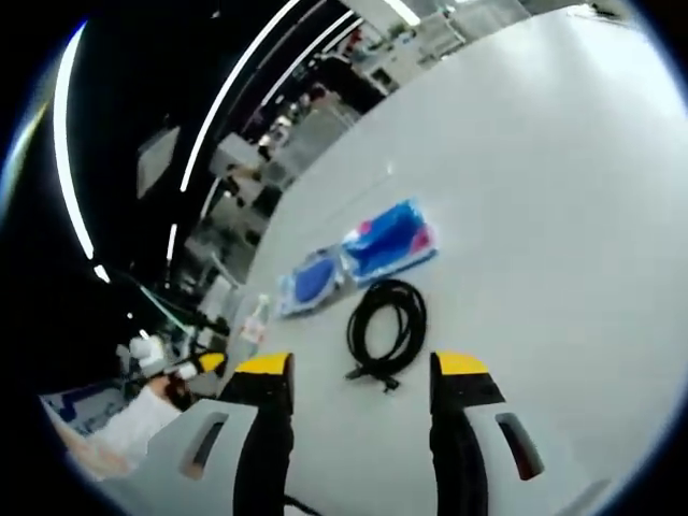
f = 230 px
Question: What's the 3D distance the spot at (541, 348) to the spot at (429, 324)?
Answer: about 4.5 inches

Question: Of the spot at (284, 205) and the spot at (375, 114), which lies nearer to the camera?
Answer: the spot at (375, 114)

Question: Has the spot at (541, 348) got more than 2.3 inches of space between it and the camera? Return a boolean.
Answer: true

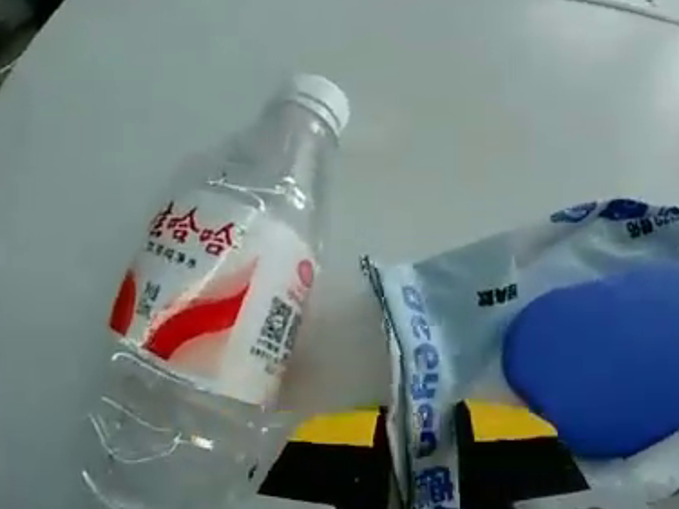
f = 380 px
Question: What's the 3D distance the blue-printed pouch @ (594, 332) to the spot at (609, 374)?
Answer: about 0.7 inches

Question: Of the spot at (317, 308) and the round white table @ (431, 113), which lies nearer to the camera?
Answer: the spot at (317, 308)

Question: Has the blue-printed pouch @ (594, 332) got more than 10 inches of space between it and the camera? Return a boolean.
Answer: false

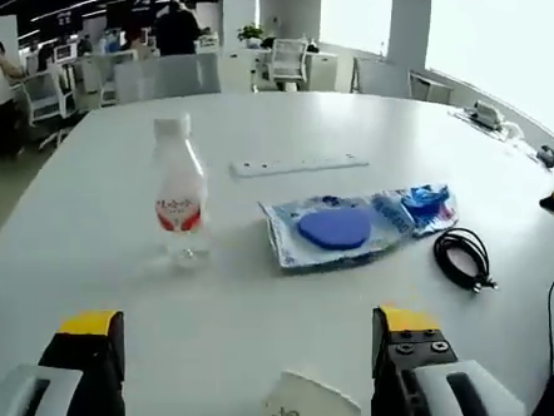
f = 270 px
Question: What's the 3D distance the white table @ (253, 124) to the white power strip @ (297, 164)?
Answer: about 9.1 inches

Question: Of the spot at (362, 410) and the spot at (361, 8), which lies nearer to the camera?
Answer: the spot at (362, 410)

Question: Has the white table @ (253, 124) got more than 60 inches of space between it and the camera? Return a boolean.
Answer: false

